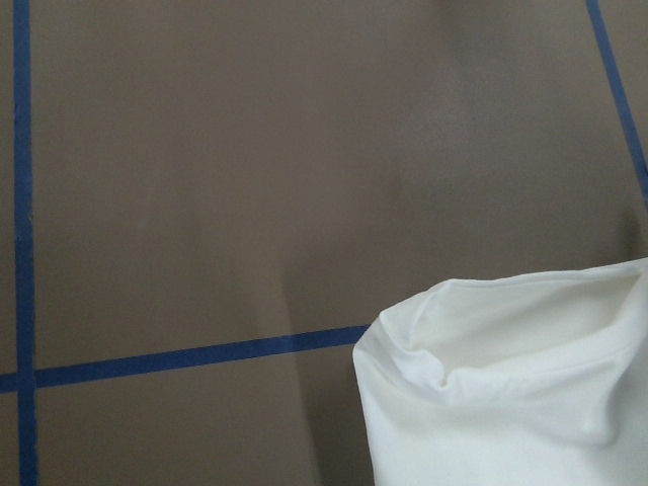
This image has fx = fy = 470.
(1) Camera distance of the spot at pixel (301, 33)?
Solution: 31.9cm
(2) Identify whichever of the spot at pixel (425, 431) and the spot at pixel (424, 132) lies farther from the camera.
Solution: the spot at pixel (424, 132)
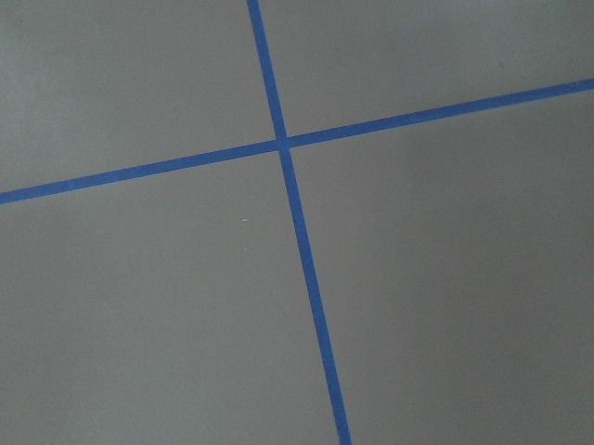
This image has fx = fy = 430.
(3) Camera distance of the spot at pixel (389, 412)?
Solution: 35.4cm
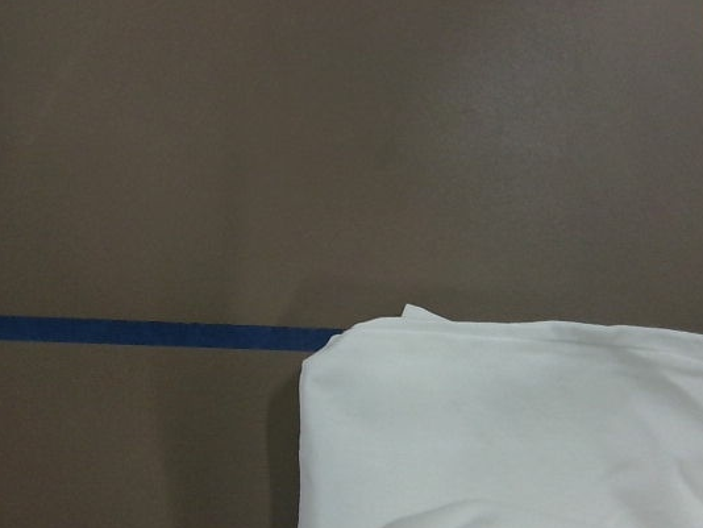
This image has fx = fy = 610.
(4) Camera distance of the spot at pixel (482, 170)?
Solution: 28.7cm
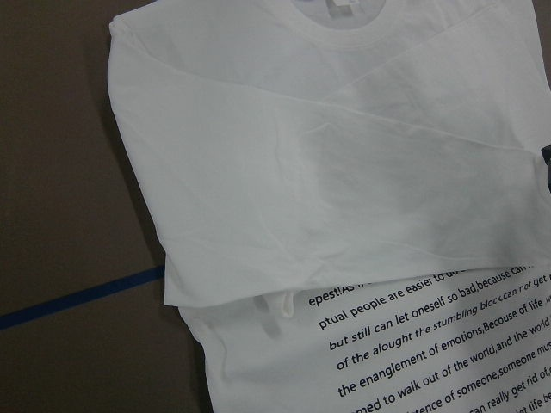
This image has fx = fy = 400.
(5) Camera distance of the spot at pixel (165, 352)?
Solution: 32.5cm
